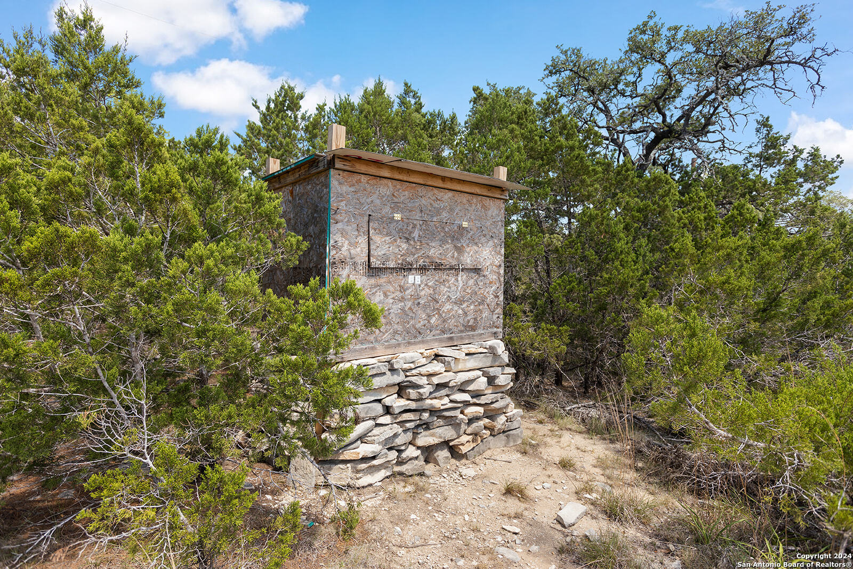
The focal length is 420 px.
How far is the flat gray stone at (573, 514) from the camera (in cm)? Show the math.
Edge pixels: (581, 504), (560, 524)
Physical size: about 29.4 cm
Size in pixels = sqrt((581 - 560)^2 + (524 - 504)^2) = 29 px
Distance = focal length * physical size / size in pixels = 420 * 29.4 / 29 = 425.8 cm
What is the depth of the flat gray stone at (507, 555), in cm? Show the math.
Edge pixels: (495, 547), (519, 560)
Physical size: about 24.4 cm
Size in pixels = sqrt((519 - 495)^2 + (560 - 547)^2) = 27 px
Distance = focal length * physical size / size in pixels = 420 * 24.4 / 27 = 379.6 cm
